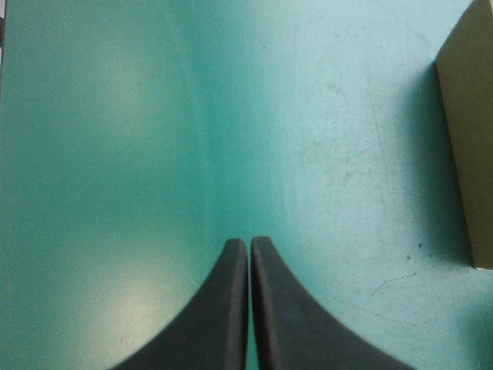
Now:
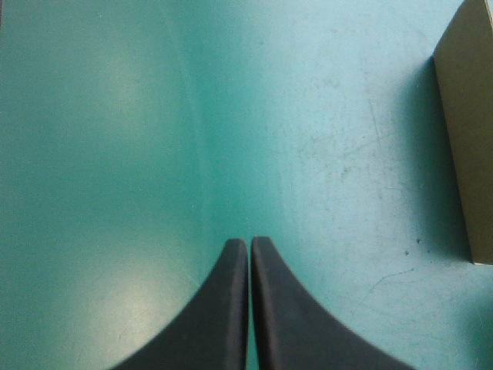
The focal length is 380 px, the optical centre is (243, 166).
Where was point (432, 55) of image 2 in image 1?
[435, 60]
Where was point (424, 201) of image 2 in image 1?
[426, 206]
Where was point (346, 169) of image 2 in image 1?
[348, 173]
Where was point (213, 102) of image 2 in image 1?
[216, 105]
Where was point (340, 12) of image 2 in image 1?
[342, 17]
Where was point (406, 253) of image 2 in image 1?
[408, 257]
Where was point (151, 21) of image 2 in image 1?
[154, 23]
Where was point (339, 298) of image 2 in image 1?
[340, 302]
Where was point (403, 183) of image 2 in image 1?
[405, 187]
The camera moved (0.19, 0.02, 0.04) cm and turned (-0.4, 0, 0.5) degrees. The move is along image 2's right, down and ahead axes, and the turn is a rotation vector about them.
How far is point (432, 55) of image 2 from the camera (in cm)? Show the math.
In image 1: (435, 60)
Lens distortion: small
Without the rotation = (435, 60) rotated by (0.4, 0, -0.5) degrees = (434, 55)
Shift in x = 434 − 432 = 2 px, too small to triangulate
Estimated depth ≈ 33.0 cm
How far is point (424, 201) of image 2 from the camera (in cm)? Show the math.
In image 1: (426, 206)
Lens distortion: small
Without the rotation = (426, 206) rotated by (0.4, 0, -0.5) degrees = (426, 202)
Shift in x = 426 − 424 = 2 px, too small to triangulate
Estimated depth ≈ 30.4 cm
